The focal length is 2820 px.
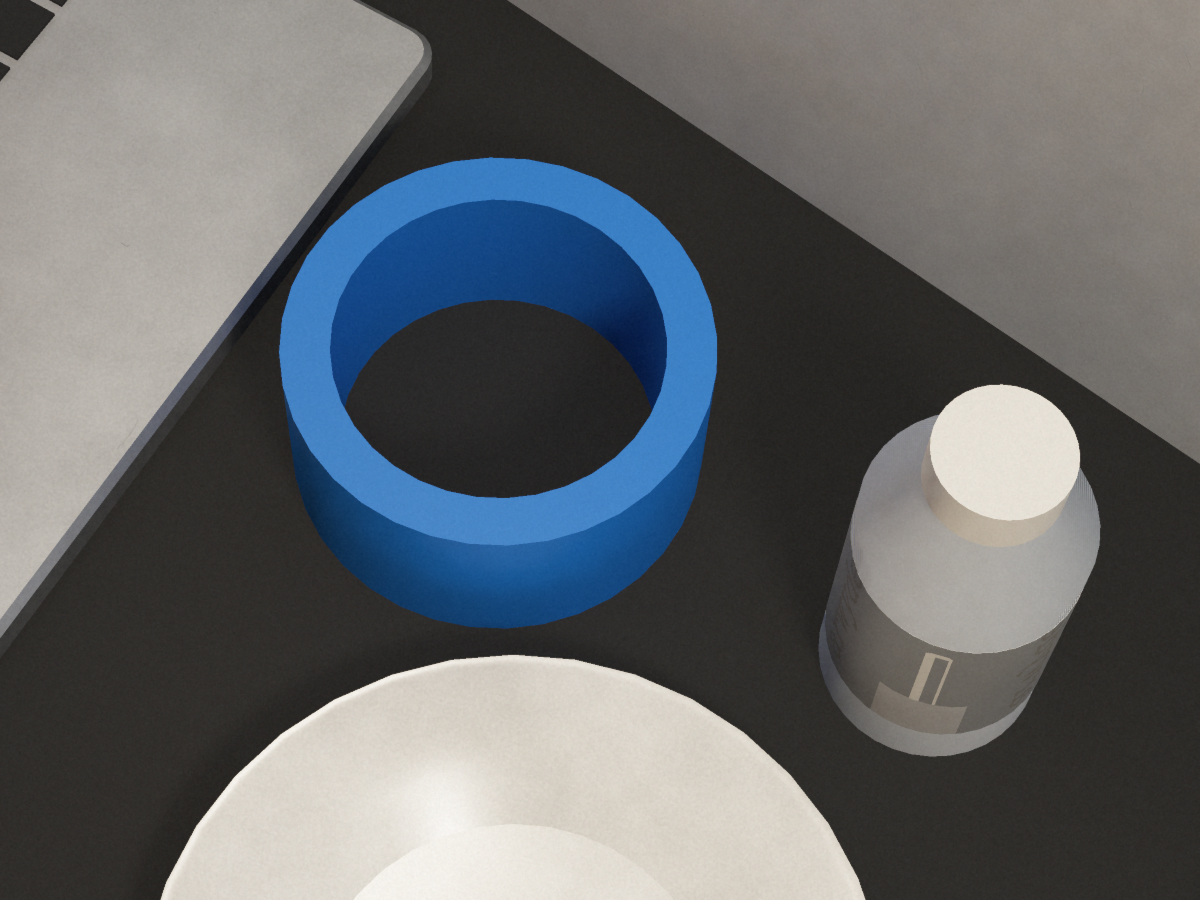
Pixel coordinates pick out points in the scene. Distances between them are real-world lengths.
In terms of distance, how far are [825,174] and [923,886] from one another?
0.178 m

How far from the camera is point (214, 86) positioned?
705 millimetres

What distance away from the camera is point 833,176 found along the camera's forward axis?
694mm

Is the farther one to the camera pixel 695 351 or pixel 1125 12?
pixel 695 351

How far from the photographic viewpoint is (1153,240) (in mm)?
625

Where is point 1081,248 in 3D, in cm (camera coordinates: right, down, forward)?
(11.0, -4.6, 64.6)

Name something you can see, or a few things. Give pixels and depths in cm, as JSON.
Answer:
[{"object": "bottle", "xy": [959, 572], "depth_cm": 57.3}]

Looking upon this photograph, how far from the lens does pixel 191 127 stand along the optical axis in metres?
0.700

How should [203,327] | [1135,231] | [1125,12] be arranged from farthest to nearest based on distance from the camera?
[203,327], [1135,231], [1125,12]

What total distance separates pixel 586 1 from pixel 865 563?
190 millimetres

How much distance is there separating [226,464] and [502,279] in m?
0.080

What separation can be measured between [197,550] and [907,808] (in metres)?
0.176

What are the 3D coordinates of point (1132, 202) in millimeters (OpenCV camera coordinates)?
(117, -54, 620)

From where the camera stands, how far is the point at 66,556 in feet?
2.145

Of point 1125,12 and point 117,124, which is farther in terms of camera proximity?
point 117,124

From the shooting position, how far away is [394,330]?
68.9cm

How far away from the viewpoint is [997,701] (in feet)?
2.039

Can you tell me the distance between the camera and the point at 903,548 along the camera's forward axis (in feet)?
1.899
